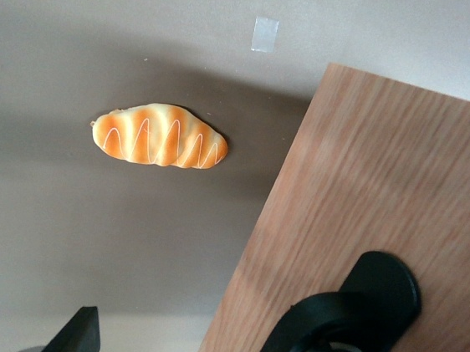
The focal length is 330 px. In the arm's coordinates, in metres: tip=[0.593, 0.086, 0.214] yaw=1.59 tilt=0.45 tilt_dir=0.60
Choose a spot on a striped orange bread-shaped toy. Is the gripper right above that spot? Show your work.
Striped orange bread-shaped toy: at (151, 134)
Spot straight below the gripper: (154, 153)
Error right in the image ≈ 0.000 m
Error up in the image ≈ 0.019 m
Image right, in the arm's axes = (cos(yaw), sin(yaw)) = (cos(1.59), sin(1.59)) = (-0.019, 1.000)
Image up, in the arm's axes = (-sin(yaw), cos(yaw)) = (-1.000, -0.019)
Move = error right × image right + error up × image up = 0.000 × (-0.019, 1.000) + 0.019 × (-1.000, -0.019) = (-0.019, 0.000) m
Target = tip + move = (0.593, 0.086) + (-0.019, 0.000) = (0.574, 0.086) m
Distance to move = √((-0.019)² + 0.000²) = 0.019 m
Lined up (within 0.02 m)? 0.019 < 0.02, so yes
